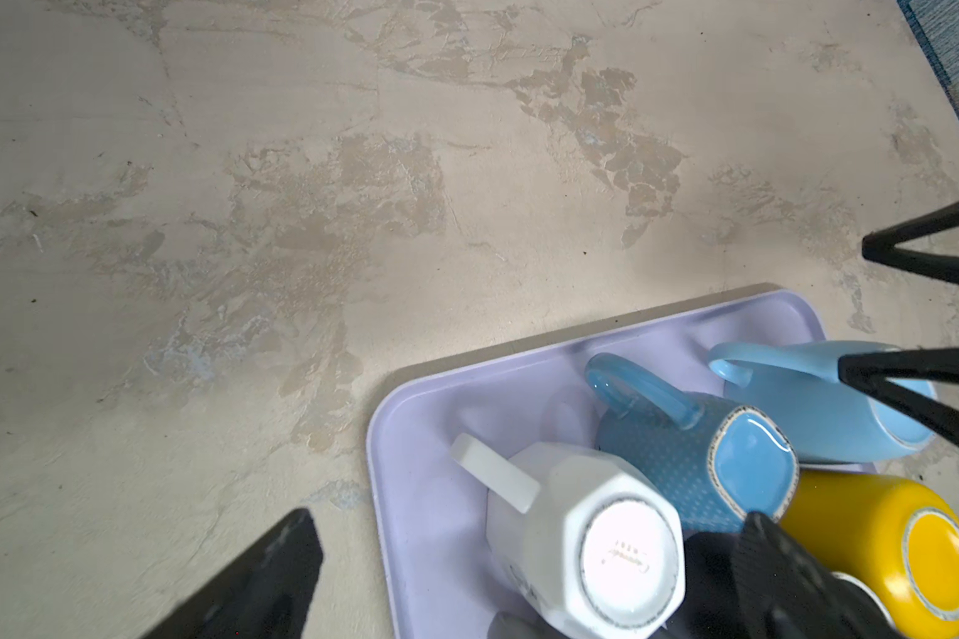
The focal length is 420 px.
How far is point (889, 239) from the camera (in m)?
0.249
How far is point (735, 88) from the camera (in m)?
0.437
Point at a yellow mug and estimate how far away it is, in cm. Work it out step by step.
Position in the image: (875, 526)
Endpoints: (858, 578), (933, 492)
Span in the image = √((933 - 858)² + (578 - 492)²) = 114 px
Real span ≈ 6.7 cm
Distance = focal length × real span / span in the image = 420 × 6.7 / 114 = 24.7 cm
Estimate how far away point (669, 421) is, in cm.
23.6
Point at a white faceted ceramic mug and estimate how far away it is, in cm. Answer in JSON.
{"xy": [582, 523], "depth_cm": 17.3}
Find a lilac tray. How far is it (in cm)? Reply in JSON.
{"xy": [519, 400], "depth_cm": 28.9}
